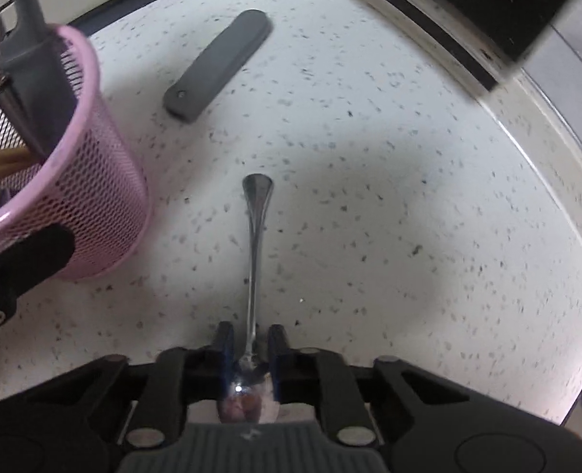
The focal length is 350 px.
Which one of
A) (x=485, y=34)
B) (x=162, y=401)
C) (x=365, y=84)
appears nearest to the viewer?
(x=162, y=401)

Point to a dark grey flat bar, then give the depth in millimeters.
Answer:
[219, 65], 199 millimeters

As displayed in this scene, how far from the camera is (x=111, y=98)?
0.631 ft

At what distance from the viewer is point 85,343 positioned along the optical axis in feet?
0.505

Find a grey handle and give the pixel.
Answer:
(28, 46)

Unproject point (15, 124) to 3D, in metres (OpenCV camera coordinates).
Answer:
(-0.108, -0.047, 0.106)

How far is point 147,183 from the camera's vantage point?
7.11 inches

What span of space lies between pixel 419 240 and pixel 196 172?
0.423ft

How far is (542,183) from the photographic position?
222 millimetres

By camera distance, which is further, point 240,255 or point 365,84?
point 365,84

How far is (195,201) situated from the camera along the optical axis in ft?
0.596

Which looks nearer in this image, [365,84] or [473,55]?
[473,55]

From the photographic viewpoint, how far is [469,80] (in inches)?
8.91

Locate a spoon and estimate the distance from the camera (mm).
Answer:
[255,233], 178 mm

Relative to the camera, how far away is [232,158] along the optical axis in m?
0.191

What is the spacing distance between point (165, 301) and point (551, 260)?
9.96 inches

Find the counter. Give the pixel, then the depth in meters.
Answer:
[425, 194], 0.202 meters

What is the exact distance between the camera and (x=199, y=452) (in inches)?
1.96

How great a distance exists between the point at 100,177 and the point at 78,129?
0.033 meters

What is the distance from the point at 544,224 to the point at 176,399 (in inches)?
10.21

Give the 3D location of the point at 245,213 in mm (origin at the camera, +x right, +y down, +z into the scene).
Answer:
(-23, -12, 184)
